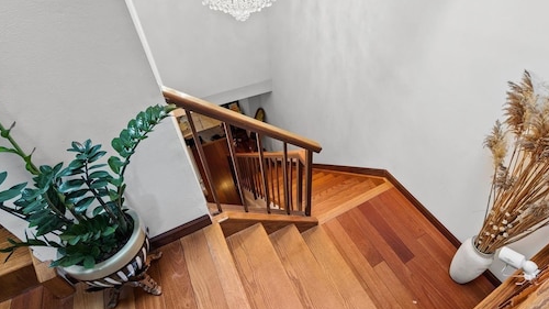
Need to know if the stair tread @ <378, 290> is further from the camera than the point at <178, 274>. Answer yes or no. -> yes
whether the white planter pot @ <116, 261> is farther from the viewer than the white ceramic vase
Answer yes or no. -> no
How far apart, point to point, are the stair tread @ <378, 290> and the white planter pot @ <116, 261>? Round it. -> 1.4 m
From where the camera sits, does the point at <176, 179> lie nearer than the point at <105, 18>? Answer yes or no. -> no
